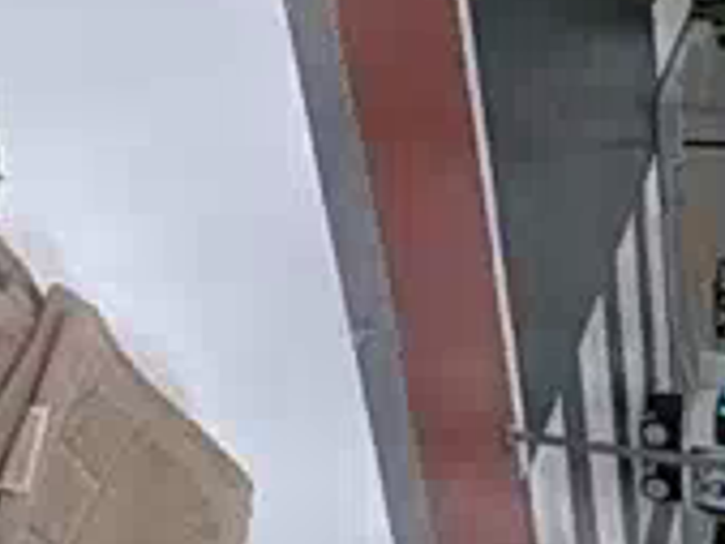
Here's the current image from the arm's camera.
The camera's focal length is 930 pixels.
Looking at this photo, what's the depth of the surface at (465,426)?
Approx. 328.3 centimeters

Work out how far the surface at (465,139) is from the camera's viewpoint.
Approx. 313.9 centimeters

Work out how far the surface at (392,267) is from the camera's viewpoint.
Approx. 264.5 centimeters

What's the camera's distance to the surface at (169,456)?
Approx. 37.9 centimeters

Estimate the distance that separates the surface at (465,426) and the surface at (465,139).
Approx. 98.4 centimeters

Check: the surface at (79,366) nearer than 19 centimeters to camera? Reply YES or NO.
NO

